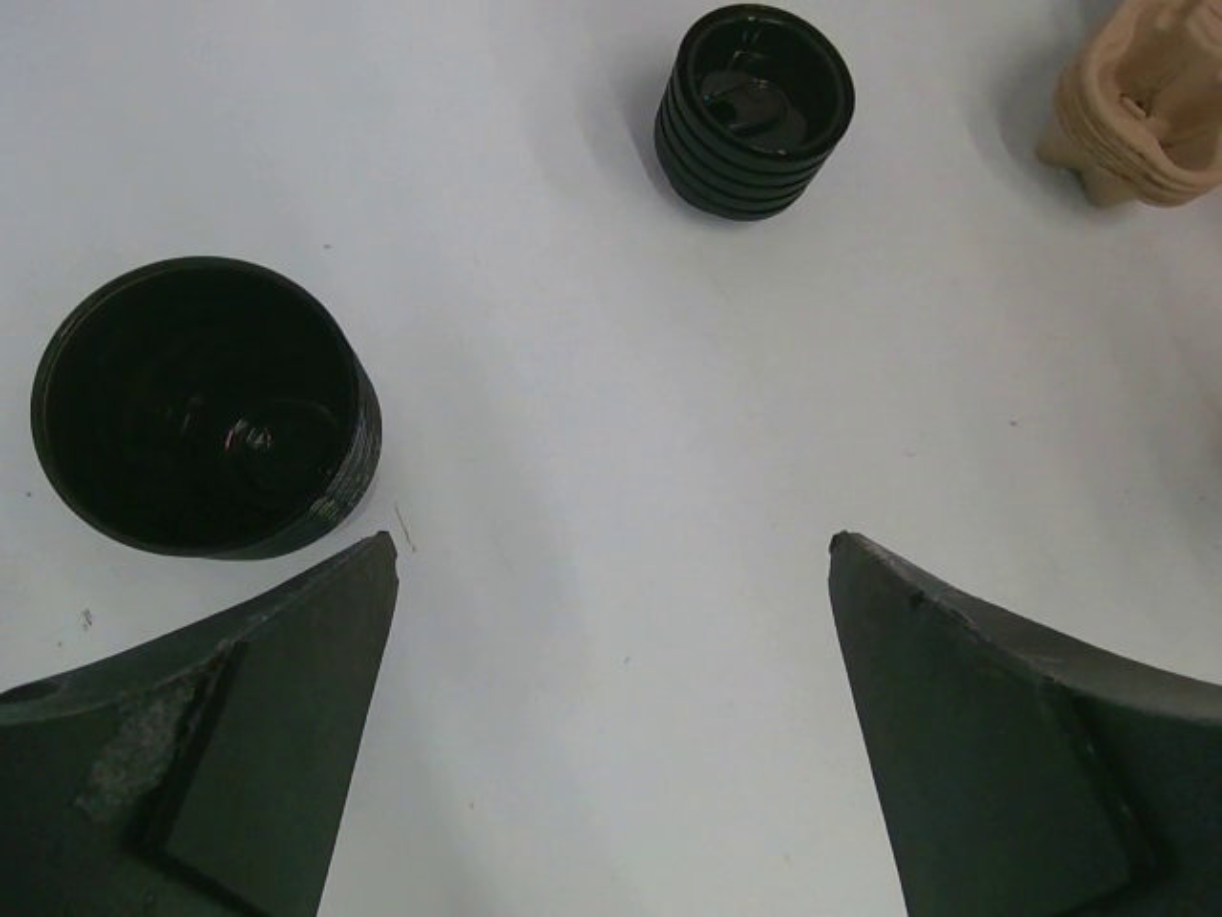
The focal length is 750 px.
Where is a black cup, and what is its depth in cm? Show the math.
Pixel: (757, 104)
Edge pixels: (669, 85), (837, 142)
Span in pixels = √((837 − 669)² + (142 − 85)²) = 177 px
True span ≈ 8.6 cm
Distance from the camera = focal length × true span ÷ span in pixels = 750 × 8.6 ÷ 177 = 36.4 cm
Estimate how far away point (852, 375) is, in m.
0.409
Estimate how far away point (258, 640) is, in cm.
9.3
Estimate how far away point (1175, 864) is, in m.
0.061
